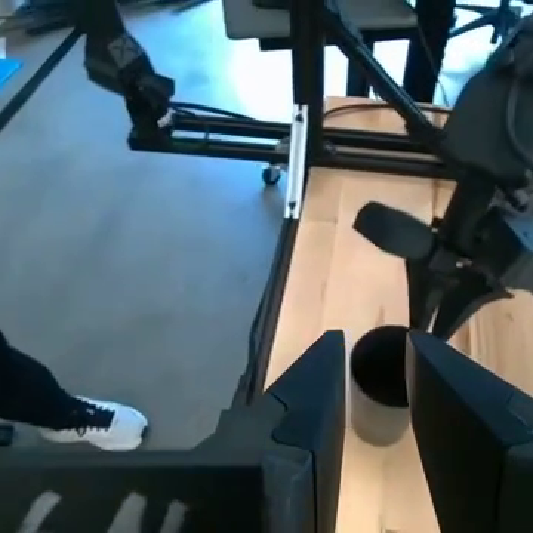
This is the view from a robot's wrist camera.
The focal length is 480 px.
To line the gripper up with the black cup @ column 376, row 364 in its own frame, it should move 29 millimeters right and 188 millimeters down.
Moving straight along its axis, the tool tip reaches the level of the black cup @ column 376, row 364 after 295 millimeters.
